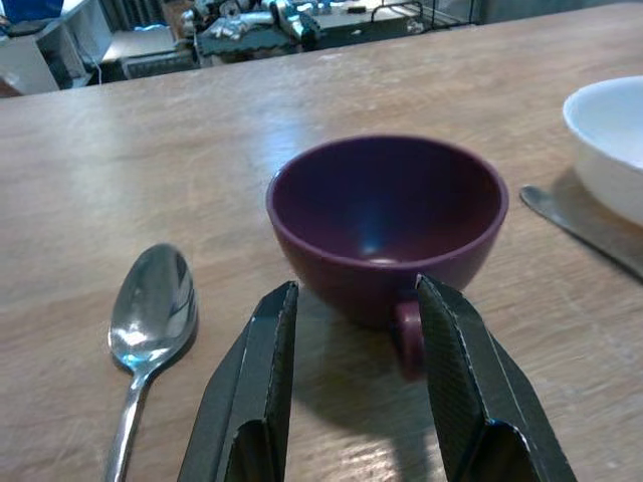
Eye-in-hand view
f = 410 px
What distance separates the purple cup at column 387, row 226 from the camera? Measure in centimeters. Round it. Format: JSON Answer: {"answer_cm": 21}
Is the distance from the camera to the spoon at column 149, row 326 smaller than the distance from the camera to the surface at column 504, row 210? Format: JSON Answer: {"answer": false}
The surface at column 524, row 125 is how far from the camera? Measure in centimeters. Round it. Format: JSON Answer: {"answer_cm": 35}
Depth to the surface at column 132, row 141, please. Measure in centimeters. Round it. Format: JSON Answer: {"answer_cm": 38}
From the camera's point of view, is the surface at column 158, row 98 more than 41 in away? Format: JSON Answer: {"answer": false}
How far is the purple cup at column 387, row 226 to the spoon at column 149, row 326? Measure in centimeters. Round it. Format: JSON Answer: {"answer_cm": 13}
